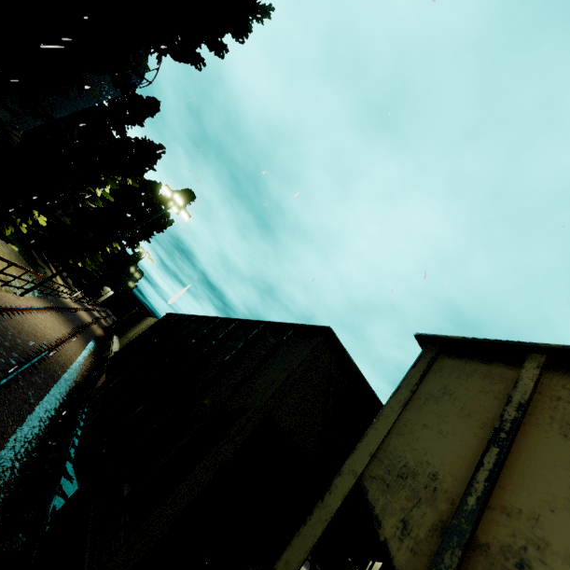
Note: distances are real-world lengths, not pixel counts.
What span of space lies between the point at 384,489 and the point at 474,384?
81 centimetres

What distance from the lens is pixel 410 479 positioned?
155cm

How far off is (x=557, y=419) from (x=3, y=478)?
23.8 feet

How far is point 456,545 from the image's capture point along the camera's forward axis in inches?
47.2

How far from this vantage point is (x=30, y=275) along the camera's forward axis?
19687 mm

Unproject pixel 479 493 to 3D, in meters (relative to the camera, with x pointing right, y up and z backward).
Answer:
(0.86, -0.92, -1.30)

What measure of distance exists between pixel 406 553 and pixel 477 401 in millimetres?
866

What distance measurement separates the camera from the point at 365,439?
190 centimetres

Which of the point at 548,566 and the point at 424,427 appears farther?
the point at 424,427

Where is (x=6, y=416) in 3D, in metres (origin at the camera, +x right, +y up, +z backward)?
(-5.79, -2.73, -6.17)

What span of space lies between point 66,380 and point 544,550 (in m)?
14.1

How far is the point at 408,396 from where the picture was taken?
1.99m

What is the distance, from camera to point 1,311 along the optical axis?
417 inches

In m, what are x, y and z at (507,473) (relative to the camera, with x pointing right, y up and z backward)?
(1.01, -0.85, -1.34)

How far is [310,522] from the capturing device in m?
1.66

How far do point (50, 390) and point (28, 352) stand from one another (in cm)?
169

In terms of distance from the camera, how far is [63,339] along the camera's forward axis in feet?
51.1

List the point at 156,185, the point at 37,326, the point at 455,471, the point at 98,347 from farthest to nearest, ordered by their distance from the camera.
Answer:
the point at 156,185
the point at 98,347
the point at 37,326
the point at 455,471

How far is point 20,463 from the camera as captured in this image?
5.44m

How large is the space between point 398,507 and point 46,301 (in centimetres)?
2568

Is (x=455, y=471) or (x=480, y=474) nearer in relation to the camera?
(x=480, y=474)

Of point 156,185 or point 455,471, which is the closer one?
point 455,471

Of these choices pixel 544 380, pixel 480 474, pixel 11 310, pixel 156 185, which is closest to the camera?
pixel 480 474
